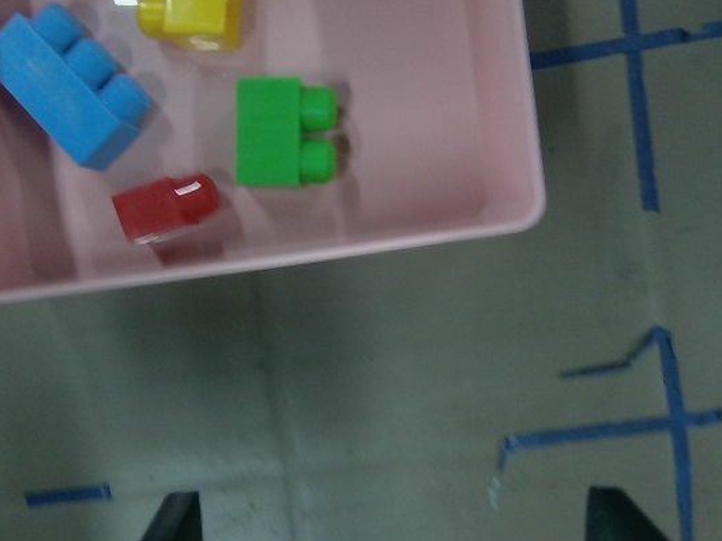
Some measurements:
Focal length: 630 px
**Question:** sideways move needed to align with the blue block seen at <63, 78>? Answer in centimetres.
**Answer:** My estimate is 18.0 centimetres left.

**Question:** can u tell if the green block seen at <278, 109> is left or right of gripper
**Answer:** That's left.

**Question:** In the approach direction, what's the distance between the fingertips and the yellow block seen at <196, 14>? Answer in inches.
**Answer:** The yellow block seen at <196, 14> is 9.0 inches ahead.

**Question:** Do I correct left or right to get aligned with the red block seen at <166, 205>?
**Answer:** Left, no doubt.

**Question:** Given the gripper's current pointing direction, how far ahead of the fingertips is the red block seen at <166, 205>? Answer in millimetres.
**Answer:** Roughly 231 millimetres ahead of the tips.

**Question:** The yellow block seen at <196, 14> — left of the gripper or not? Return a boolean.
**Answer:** True

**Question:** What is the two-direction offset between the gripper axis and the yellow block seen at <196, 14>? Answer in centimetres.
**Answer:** To line the gripper up with the yellow block seen at <196, 14> in its own frame, it should move 9.9 centimetres left and 19.3 centimetres up.

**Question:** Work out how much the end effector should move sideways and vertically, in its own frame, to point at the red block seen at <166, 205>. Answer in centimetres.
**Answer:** Aligning the claw with the red block seen at <166, 205> in the tool frame takes 12.0 centimetres left and 8.1 centimetres up.

